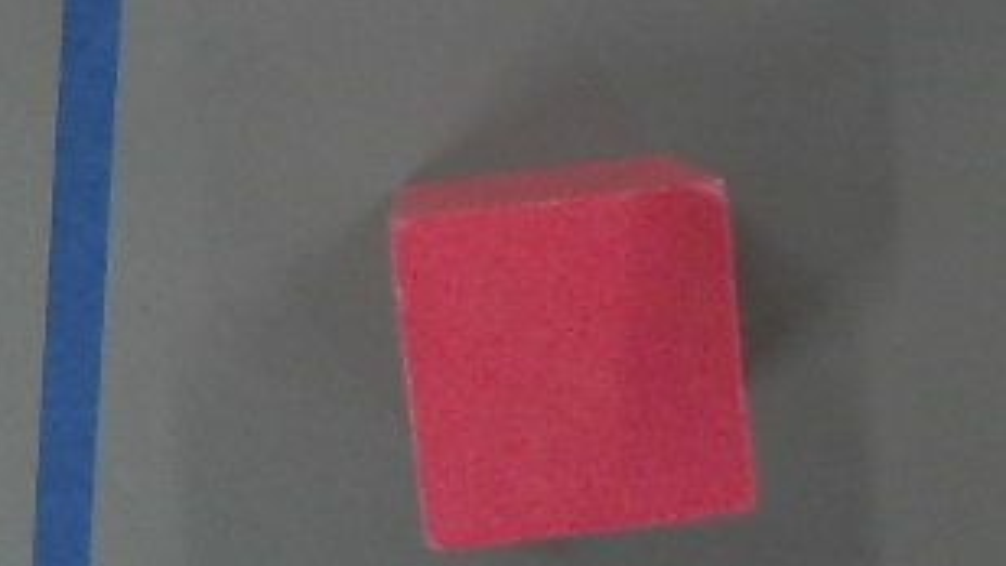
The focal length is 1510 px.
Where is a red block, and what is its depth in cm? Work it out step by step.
Position in the image: (564, 294)
Endpoints: (404, 369), (737, 331)
Apparent span = sqrt((737 - 404)^2 + (369 - 331)^2) = 335 px
Real span: about 4.9 cm
Depth = focal length * real span / apparent span = 1510 * 4.9 / 335 = 22.1 cm
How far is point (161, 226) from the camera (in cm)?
26.6
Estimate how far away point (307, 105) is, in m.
0.266
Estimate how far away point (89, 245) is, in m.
0.266
